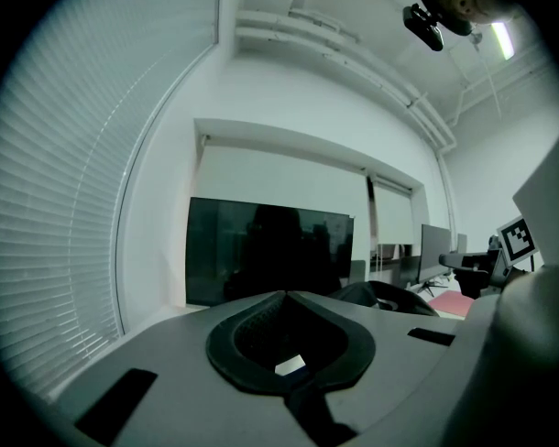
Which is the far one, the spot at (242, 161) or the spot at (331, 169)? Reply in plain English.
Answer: The spot at (331, 169).
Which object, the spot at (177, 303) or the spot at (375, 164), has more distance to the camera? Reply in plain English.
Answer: The spot at (375, 164) lies farther out.
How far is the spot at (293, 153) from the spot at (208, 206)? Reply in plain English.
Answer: 753 mm
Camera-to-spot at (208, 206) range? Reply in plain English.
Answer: Approximately 422 mm.
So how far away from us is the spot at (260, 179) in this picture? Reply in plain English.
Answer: Close to 848 mm.
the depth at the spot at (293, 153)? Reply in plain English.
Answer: Estimated at 927 mm.
